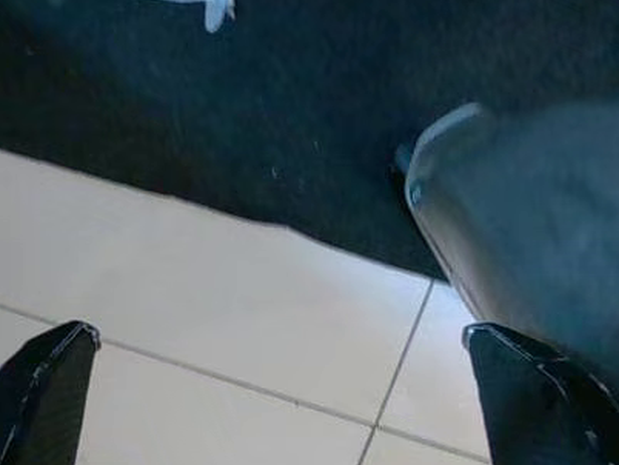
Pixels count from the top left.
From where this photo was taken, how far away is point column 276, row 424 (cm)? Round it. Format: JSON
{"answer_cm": 64}
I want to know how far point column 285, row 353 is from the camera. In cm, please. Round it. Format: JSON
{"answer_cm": 62}
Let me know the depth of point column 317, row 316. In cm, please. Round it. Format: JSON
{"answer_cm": 61}
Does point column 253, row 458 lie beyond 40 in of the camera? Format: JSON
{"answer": false}
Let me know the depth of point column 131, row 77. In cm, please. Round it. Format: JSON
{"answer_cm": 57}
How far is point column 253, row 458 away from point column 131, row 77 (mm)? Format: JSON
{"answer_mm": 408}
